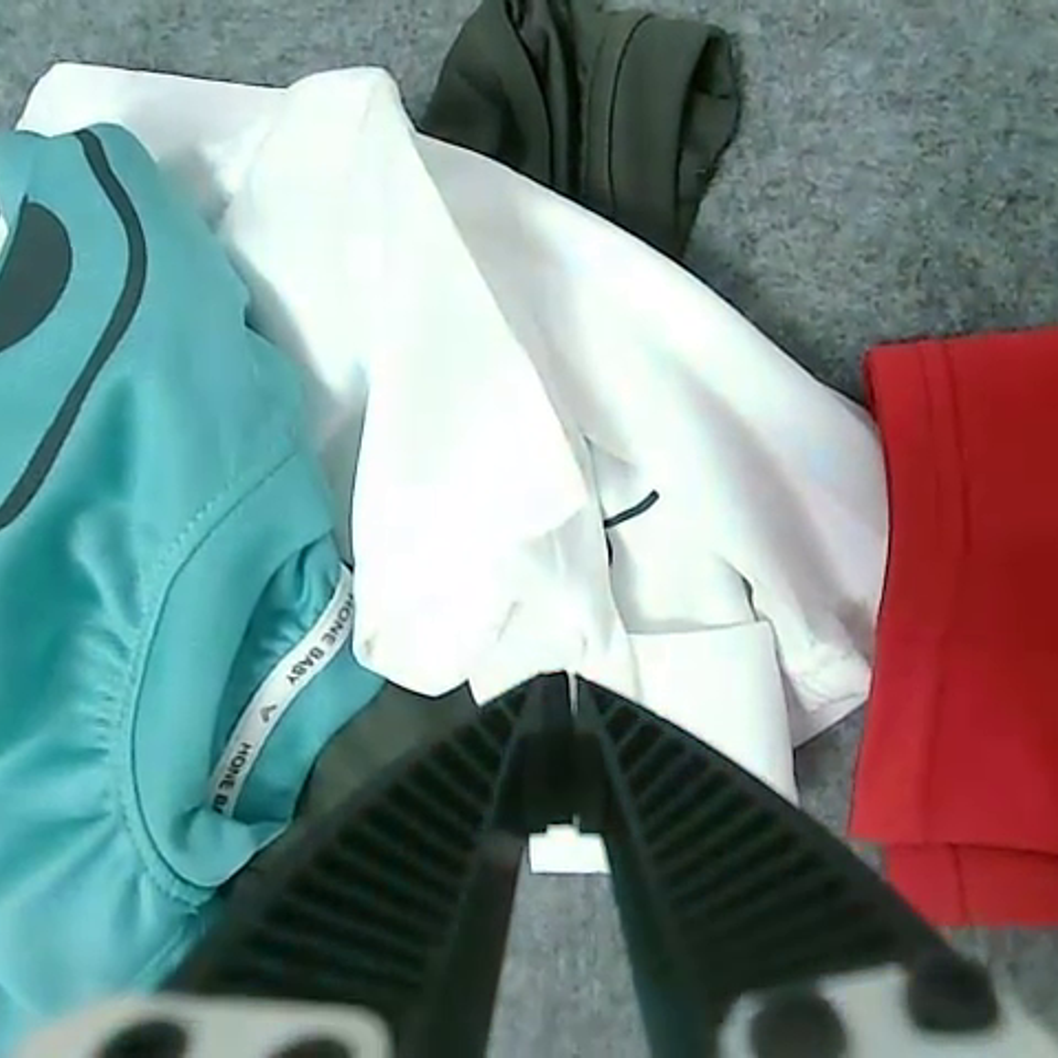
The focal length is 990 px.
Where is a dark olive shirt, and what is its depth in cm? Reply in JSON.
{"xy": [594, 91], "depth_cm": 26.1}
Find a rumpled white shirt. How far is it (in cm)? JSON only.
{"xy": [527, 441], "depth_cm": 21.6}
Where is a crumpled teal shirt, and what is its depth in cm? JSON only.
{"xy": [109, 508], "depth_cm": 21.7}
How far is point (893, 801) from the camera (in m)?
0.241
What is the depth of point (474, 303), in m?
0.210
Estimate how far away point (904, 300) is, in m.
0.268
